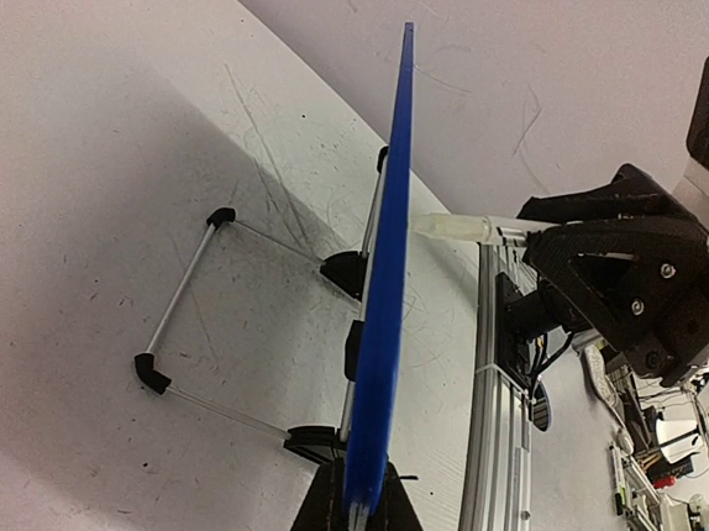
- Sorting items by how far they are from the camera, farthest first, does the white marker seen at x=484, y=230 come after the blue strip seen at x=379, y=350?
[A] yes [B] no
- [B]
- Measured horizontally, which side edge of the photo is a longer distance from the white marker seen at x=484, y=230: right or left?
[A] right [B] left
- [B]
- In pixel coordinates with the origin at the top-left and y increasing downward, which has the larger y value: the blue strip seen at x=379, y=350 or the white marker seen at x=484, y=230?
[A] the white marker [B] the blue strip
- [B]
